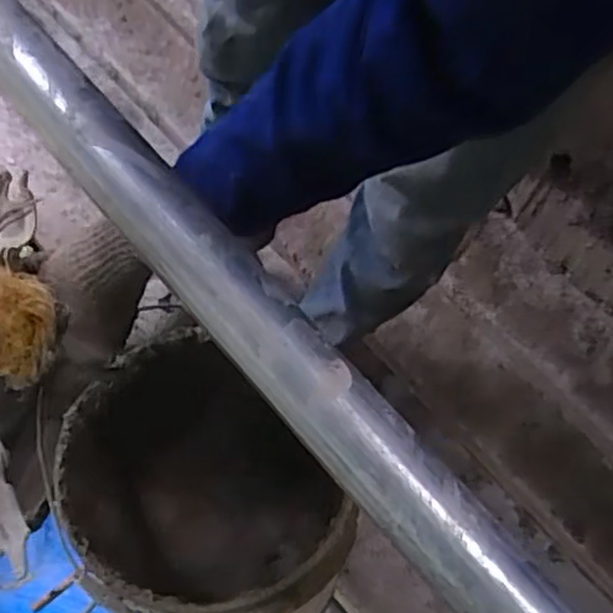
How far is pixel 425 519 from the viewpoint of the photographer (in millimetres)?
334

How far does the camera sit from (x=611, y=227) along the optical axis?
149.9 centimetres

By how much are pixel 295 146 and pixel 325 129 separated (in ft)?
0.065

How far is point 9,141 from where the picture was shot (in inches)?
51.64

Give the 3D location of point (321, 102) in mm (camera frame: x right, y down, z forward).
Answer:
(5, -108, 401)

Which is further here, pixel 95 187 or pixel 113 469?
pixel 113 469

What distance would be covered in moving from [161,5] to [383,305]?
920 mm

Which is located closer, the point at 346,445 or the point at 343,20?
the point at 346,445

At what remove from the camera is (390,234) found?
2.328 ft

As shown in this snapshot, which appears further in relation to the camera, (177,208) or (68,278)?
(68,278)

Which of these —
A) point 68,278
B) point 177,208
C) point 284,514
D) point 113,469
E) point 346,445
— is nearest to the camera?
point 346,445

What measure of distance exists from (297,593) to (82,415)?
28.6cm

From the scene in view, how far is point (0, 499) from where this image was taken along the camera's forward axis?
41.9 centimetres

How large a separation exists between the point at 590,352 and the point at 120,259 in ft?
3.377

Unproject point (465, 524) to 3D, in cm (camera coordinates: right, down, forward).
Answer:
(7.4, 10.5, 33.8)

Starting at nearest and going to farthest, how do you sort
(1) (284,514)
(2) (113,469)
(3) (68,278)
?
1. (3) (68,278)
2. (2) (113,469)
3. (1) (284,514)

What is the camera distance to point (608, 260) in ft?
5.104

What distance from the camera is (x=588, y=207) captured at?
5.077ft

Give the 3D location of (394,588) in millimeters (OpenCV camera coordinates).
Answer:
(128, 430, 1051)

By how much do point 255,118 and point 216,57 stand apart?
1.120ft

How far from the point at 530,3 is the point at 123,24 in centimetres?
131.8

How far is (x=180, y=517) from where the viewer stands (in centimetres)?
95.8

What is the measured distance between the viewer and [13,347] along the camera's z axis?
41.2 centimetres
